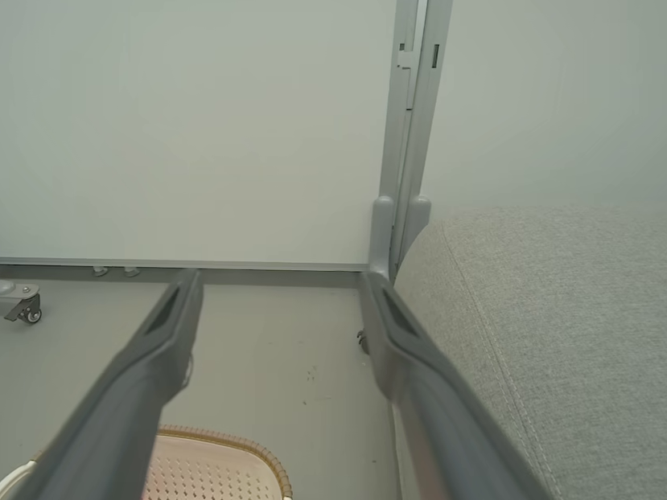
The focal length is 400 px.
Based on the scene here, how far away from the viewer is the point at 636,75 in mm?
698

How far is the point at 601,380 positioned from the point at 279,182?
601mm

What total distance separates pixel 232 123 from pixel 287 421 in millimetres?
525

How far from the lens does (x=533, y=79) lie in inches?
27.33

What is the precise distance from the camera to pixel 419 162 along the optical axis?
76.3 centimetres

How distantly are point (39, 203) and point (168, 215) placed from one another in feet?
0.961

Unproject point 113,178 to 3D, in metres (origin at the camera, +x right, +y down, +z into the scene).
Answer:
(-0.450, -0.147, 0.750)

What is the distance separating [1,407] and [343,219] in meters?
0.719

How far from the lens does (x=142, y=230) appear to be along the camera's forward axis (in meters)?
0.813

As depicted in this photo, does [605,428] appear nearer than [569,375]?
Yes

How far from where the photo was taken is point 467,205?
807mm

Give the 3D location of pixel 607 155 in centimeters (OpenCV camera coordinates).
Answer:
(47.3, -16.5, 76.7)

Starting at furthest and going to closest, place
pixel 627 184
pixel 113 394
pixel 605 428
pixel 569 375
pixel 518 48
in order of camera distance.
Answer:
pixel 627 184 → pixel 518 48 → pixel 569 375 → pixel 605 428 → pixel 113 394

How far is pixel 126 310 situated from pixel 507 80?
33.70 inches

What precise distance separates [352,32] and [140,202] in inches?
20.44

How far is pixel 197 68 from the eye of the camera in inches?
25.76

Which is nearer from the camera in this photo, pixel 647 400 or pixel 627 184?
pixel 647 400

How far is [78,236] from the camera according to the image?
0.815 metres

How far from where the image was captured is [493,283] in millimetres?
392

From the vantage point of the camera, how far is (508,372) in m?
0.313

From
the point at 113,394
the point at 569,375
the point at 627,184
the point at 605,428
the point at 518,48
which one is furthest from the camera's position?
the point at 627,184

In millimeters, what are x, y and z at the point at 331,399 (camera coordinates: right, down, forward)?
(-4, 249, 665)

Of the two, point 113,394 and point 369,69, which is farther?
point 369,69
